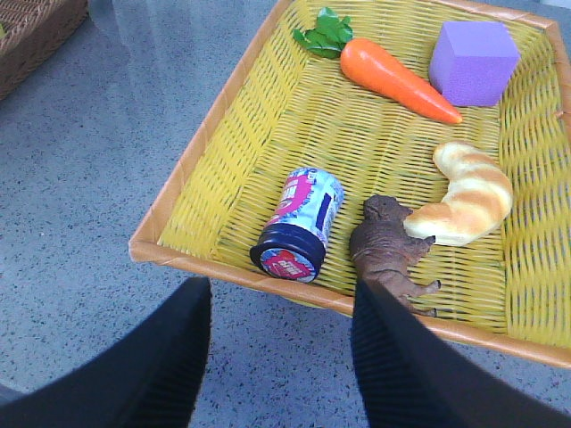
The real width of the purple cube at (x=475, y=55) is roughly 8.3 centimeters.
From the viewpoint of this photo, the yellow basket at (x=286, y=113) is 43.9 centimeters away.
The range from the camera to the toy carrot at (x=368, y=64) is 44.7 centimeters.
